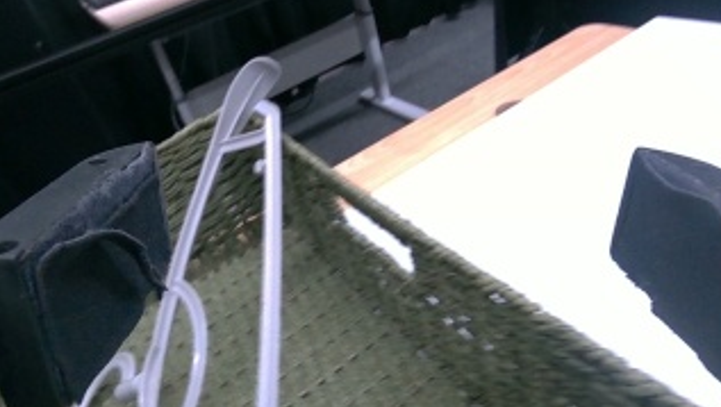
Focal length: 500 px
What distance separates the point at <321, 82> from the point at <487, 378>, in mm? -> 2249 millimetres
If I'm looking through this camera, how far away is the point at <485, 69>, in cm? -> 207.2 centimetres
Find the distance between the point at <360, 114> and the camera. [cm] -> 202.9 centimetres
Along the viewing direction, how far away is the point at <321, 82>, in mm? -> 2385 millimetres
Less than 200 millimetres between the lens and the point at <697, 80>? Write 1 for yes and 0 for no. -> 0
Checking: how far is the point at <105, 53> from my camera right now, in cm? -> 91.2 centimetres
